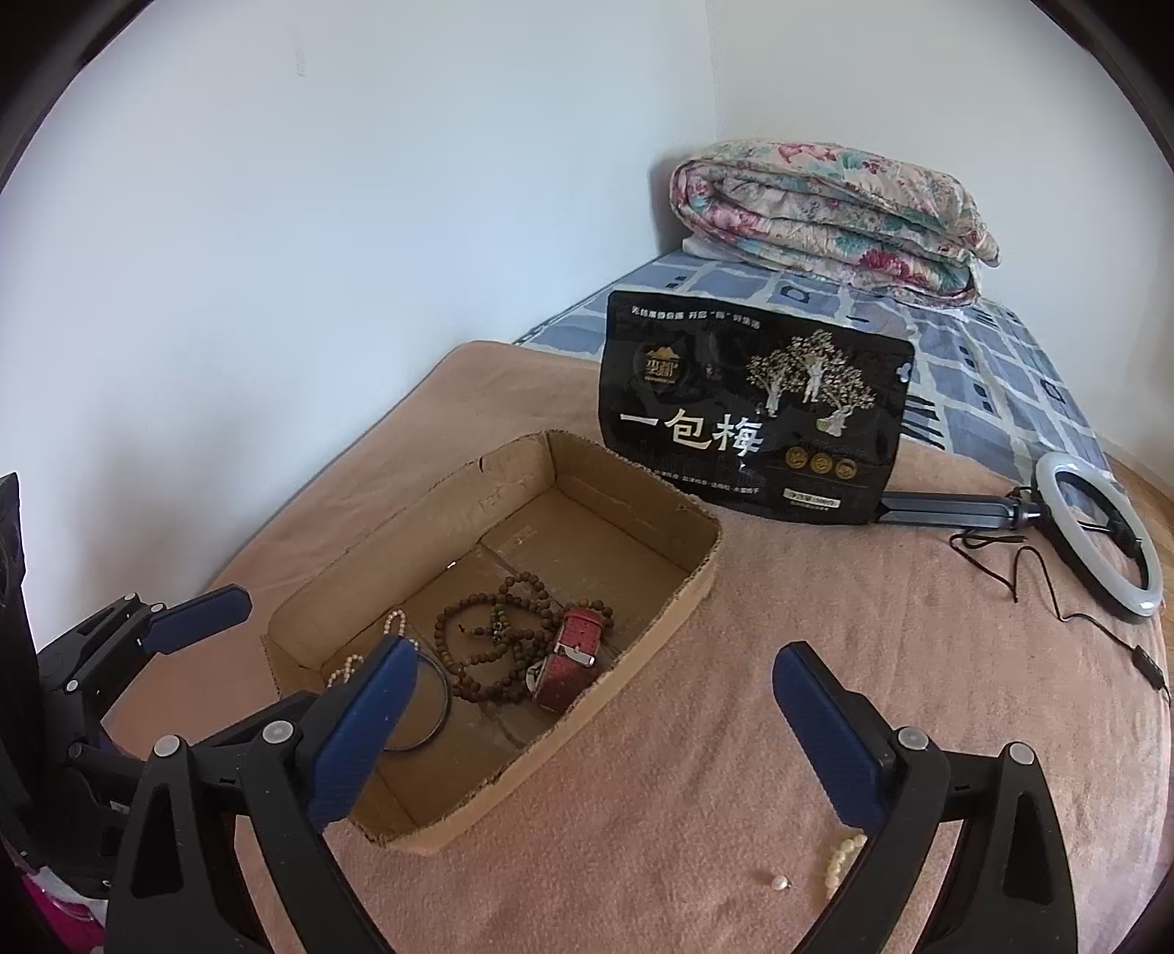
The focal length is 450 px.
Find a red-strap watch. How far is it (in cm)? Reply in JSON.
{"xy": [569, 671], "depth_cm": 20.6}
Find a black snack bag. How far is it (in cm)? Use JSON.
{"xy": [760, 412], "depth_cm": 31.2}
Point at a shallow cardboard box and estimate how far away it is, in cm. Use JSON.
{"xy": [552, 505], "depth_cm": 35.6}
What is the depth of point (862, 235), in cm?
68.6
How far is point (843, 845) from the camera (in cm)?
16.3
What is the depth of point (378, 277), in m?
0.417
